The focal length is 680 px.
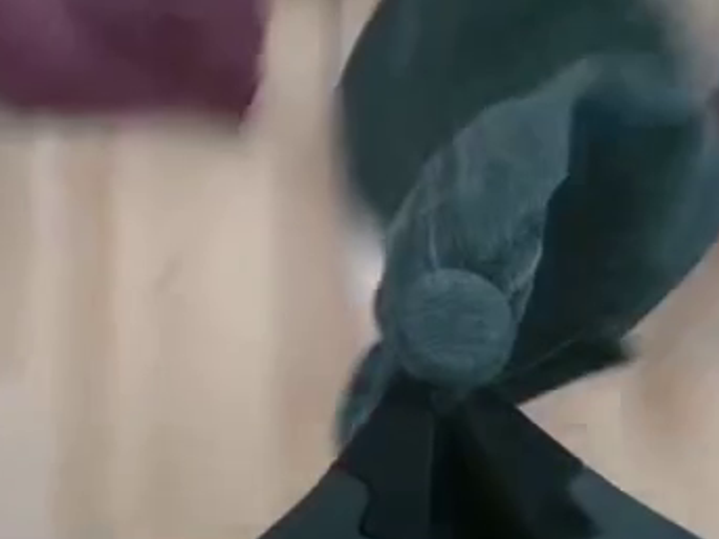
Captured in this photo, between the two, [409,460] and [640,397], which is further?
[640,397]

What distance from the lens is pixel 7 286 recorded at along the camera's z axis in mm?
407

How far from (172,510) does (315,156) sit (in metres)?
0.238

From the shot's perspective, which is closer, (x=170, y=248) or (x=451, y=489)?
(x=451, y=489)

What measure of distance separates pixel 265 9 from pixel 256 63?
0.066 meters

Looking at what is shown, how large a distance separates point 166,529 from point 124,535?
2.2cm

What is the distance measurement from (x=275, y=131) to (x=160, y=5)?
0.102 metres

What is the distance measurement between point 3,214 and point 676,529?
0.438 meters

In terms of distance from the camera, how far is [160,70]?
1.325 ft

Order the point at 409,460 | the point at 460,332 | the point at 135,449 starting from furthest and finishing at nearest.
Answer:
the point at 135,449
the point at 460,332
the point at 409,460

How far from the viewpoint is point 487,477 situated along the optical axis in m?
0.072

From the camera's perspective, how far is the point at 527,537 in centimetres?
5.9

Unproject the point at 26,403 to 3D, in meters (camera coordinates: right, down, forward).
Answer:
(-0.189, 0.076, 0.390)

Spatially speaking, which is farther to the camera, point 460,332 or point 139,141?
point 139,141

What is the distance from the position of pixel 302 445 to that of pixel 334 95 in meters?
0.237

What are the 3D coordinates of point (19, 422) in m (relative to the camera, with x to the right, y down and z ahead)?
(-0.191, 0.086, 0.386)

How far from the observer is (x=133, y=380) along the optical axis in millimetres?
402

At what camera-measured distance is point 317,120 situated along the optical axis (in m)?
0.469

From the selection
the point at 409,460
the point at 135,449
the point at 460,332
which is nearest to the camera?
the point at 409,460

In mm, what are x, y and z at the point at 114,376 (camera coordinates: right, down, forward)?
(-143, 63, 401)

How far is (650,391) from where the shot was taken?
45.2 centimetres

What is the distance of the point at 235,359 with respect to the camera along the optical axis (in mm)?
414

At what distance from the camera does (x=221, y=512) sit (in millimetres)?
387
